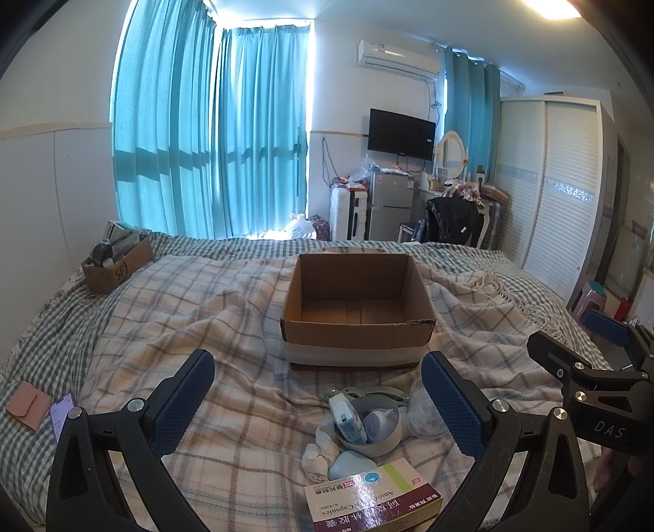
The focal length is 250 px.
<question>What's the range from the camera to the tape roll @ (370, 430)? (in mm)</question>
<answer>250 mm</answer>
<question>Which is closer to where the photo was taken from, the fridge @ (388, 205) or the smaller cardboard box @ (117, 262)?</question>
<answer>the smaller cardboard box</answer>
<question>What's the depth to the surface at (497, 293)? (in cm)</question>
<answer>49.5 cm</answer>
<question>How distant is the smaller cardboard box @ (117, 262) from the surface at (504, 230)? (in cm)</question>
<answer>329.5 cm</answer>
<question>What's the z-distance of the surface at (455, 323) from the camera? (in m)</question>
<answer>0.464 m</answer>
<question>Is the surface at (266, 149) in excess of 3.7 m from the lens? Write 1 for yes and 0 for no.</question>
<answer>0</answer>
